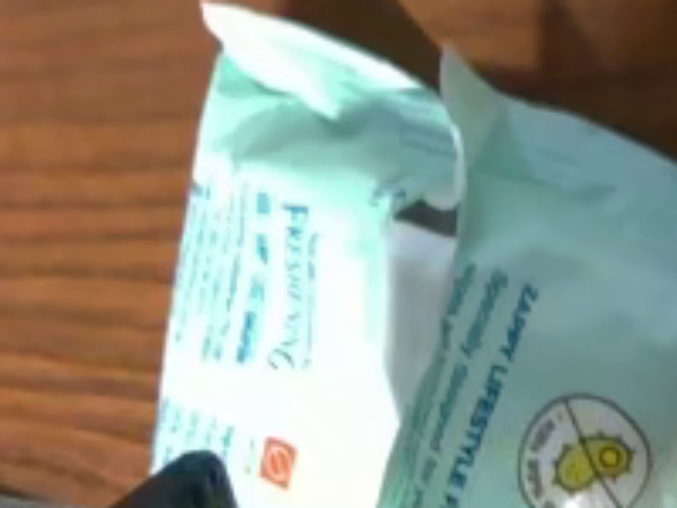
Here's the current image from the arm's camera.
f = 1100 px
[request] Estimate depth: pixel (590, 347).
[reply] 0.105 m.
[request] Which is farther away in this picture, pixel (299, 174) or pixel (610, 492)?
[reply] Pixel (299, 174).
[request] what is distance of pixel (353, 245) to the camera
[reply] 0.128 m.
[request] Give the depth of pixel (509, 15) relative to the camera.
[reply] 0.133 m.
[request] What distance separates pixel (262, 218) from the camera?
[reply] 0.136 m.
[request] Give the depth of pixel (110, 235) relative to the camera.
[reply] 0.180 m.
